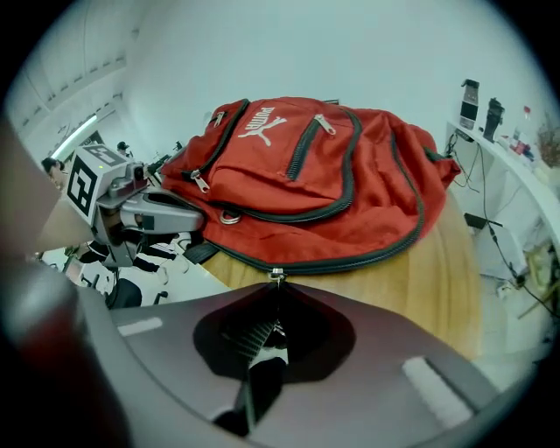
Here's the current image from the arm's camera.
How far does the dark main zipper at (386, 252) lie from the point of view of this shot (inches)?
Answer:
3.7
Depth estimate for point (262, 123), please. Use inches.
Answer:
5.9
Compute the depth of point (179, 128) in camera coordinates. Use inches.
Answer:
51.6
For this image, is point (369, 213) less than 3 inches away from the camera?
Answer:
no
